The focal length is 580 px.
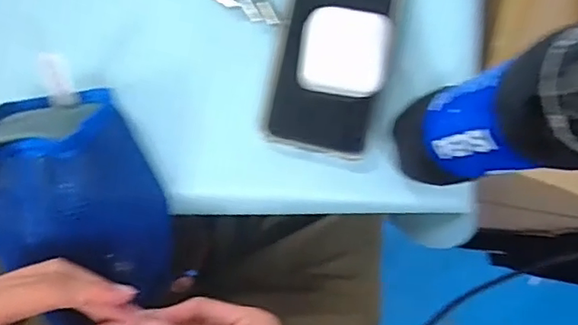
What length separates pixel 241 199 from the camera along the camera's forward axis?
409 millimetres

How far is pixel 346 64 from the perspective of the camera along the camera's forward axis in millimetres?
403

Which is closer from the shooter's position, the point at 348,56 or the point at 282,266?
the point at 348,56

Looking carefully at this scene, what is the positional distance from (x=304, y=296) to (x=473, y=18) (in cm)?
26.6

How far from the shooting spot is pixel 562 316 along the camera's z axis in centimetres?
136.3

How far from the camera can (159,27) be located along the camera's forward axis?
406 millimetres

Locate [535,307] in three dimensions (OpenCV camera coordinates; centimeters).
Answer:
(57.2, 34.3, 139.3)

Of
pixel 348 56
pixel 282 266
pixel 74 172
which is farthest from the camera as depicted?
pixel 282 266

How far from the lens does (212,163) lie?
15.89 inches

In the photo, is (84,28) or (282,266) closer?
(84,28)

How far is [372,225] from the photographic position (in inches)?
22.87

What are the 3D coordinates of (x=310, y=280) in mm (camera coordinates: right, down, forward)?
(18, 108, 523)

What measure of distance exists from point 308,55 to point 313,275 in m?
0.213

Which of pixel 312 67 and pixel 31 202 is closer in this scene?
pixel 31 202

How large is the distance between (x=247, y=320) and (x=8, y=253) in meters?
0.163

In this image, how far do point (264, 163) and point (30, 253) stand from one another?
168 millimetres

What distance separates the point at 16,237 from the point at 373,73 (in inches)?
10.16

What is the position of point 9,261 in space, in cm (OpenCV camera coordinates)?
(-18.4, 6.5, 36.1)

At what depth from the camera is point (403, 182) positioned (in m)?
0.426

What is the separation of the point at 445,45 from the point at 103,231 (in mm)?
277

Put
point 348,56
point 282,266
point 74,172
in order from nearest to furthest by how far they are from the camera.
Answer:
point 74,172, point 348,56, point 282,266

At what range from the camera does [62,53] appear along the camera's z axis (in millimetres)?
399

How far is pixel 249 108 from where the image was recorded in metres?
0.409
